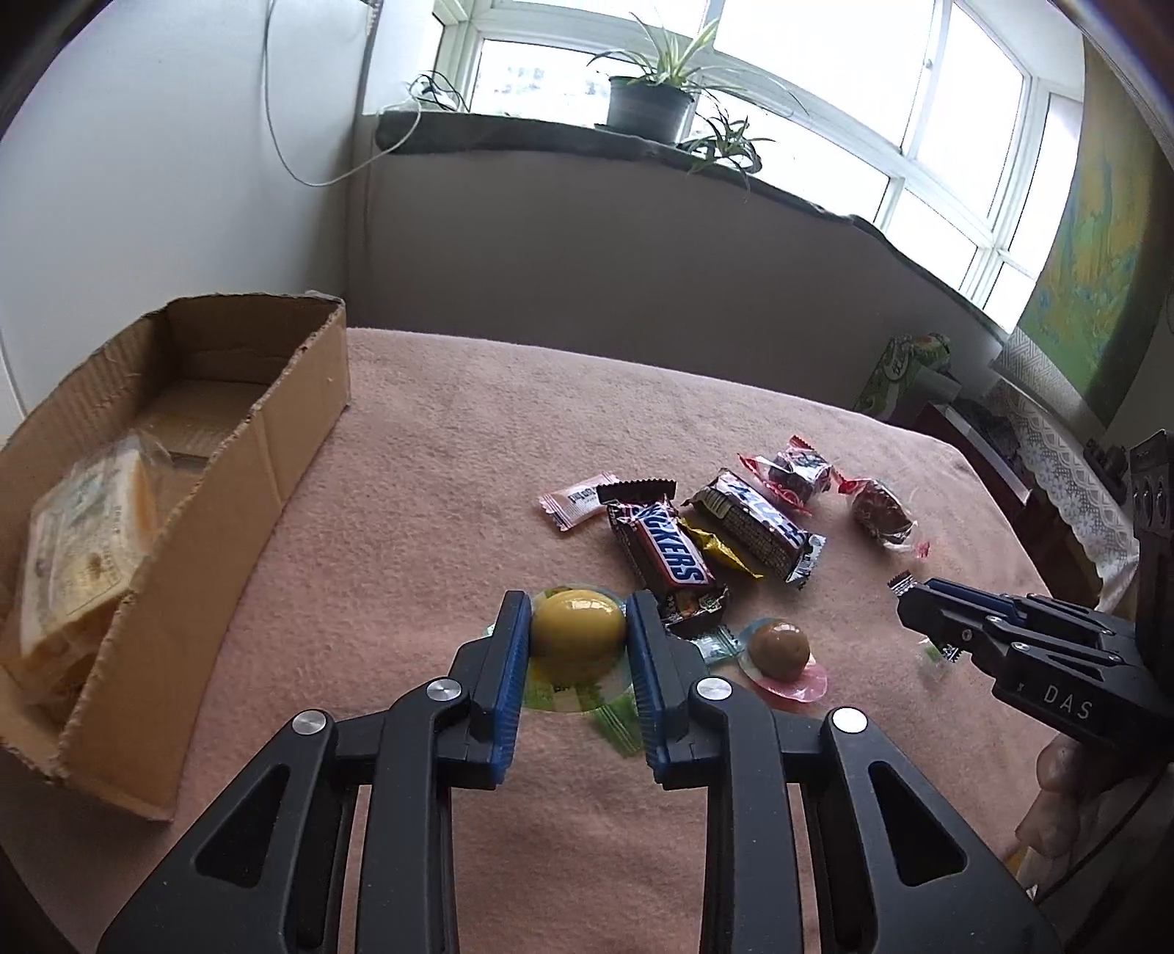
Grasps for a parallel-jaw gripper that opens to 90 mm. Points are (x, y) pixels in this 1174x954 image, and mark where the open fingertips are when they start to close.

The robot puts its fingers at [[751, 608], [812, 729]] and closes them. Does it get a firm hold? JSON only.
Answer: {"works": true}

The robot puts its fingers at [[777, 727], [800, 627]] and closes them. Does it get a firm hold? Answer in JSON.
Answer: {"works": true}

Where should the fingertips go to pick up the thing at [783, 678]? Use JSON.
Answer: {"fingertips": [[721, 605], [845, 719]]}

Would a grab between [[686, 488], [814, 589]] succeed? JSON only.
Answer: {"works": true}

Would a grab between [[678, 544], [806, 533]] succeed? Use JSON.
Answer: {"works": false, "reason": "slips"}

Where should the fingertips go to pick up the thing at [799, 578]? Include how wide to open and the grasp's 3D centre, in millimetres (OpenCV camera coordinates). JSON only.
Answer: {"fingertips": [[697, 487], [819, 578]], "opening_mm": 86, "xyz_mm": [98, 24, 230]}

